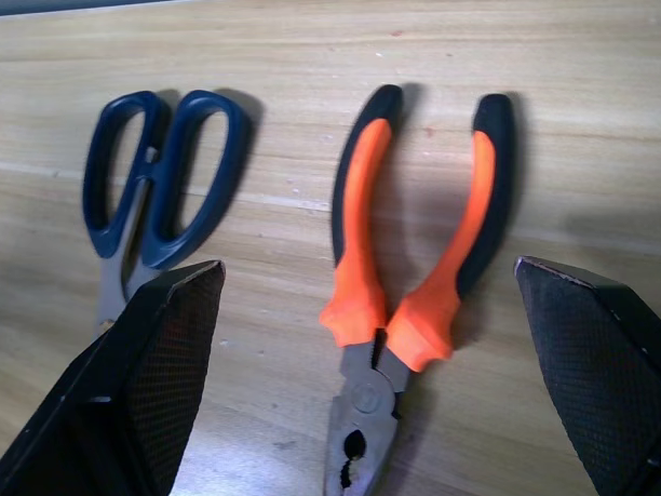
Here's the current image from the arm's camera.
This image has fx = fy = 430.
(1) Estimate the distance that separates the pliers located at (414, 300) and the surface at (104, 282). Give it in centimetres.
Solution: Roughly 13.9 cm.
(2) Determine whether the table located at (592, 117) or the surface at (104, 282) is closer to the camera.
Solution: The closer one is the table located at (592, 117).
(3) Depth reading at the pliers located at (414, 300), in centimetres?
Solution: The pliers located at (414, 300) sits about 13.1 cm away.
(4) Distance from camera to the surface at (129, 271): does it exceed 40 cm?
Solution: No
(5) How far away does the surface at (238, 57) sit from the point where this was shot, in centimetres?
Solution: Estimated at 20.6 cm.
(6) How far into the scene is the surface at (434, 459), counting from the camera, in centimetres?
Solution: The surface at (434, 459) sits about 13.8 cm away.
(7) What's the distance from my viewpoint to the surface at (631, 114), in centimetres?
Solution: I'd say 13.8 cm.
